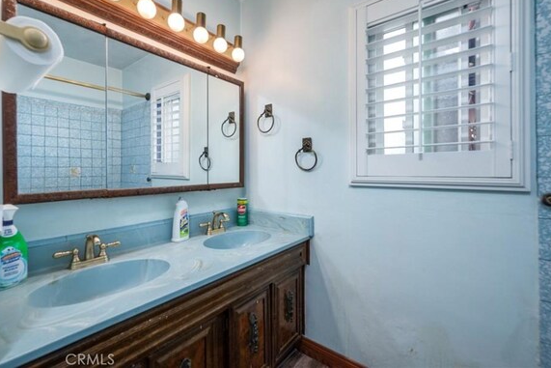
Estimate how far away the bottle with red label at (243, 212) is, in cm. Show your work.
Edges: (242, 198), (242, 226)
True size ≈ 20.6 cm
Apparent size = 226 − 198 = 28 px
Focal length ≈ 250 px
Depth = focal length × true size / apparent size = 250 × 20.6 / 28 = 183.9 cm
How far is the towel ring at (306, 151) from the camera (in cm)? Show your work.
Edges: (306, 137), (306, 172)
True size ≈ 21.7 cm
Apparent size = 172 − 137 = 35 px
Depth = focal length × true size / apparent size = 250 × 21.7 / 35 = 155.0 cm
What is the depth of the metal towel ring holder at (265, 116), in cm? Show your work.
Edges: (266, 104), (266, 134)
True size ≈ 21.2 cm
Apparent size = 134 − 104 = 30 px
Depth = focal length × true size / apparent size = 250 × 21.2 / 30 = 176.7 cm
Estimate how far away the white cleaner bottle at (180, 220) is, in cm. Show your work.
Edges: (180, 197), (180, 241)
True size ≈ 25.0 cm
Apparent size = 241 − 197 = 44 px
Depth = focal length × true size / apparent size = 250 × 25.0 / 44 = 142.0 cm
